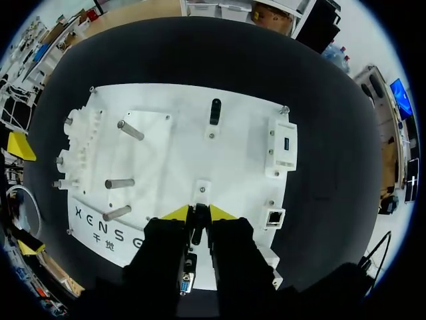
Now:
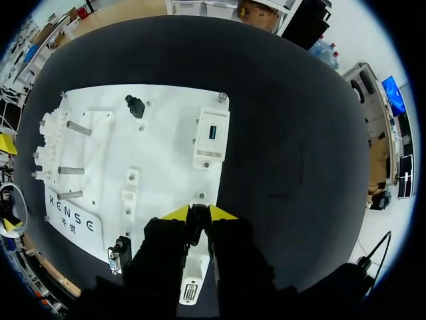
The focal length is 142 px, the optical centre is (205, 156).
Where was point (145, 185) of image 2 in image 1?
[217, 195]
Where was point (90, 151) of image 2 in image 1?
[142, 158]
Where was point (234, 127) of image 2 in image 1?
hidden
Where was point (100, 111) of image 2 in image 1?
[153, 111]
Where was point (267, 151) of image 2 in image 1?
[315, 159]
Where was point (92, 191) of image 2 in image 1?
[146, 205]
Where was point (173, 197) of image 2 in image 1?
[246, 205]
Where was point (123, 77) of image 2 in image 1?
[174, 76]
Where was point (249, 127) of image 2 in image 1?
[303, 138]
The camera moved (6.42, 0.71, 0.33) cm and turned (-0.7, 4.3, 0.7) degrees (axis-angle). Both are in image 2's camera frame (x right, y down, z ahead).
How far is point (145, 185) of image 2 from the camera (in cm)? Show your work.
Same point in image 1: (217, 195)
Lens distortion: too large to triangulate
Depth by eye ~ 13.5 cm
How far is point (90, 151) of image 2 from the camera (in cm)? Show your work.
Same point in image 1: (142, 158)
Lens distortion: too large to triangulate
Depth by eye ~ 13.1 cm
